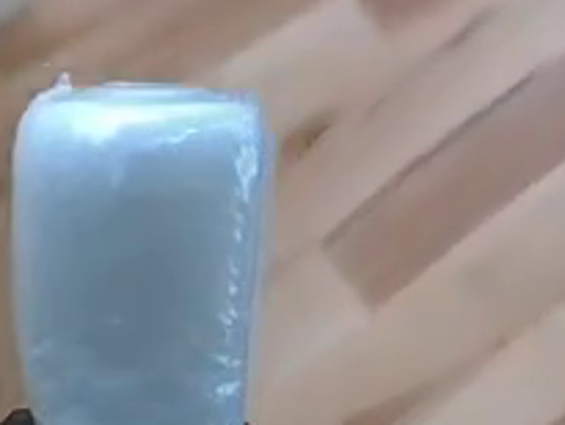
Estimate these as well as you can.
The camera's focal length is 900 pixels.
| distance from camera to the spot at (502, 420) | 426 millimeters |
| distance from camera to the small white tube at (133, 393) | 85 millimeters |
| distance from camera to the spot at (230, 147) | 84 millimeters |
